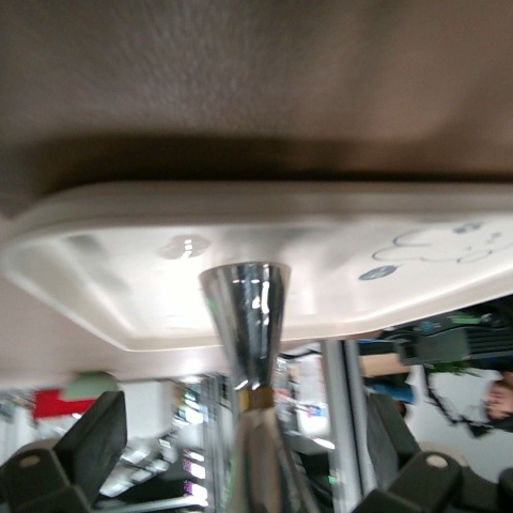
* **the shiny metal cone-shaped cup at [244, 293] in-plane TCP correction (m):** left: 0.001 / up: 0.050
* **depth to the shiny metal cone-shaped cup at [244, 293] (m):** 0.160
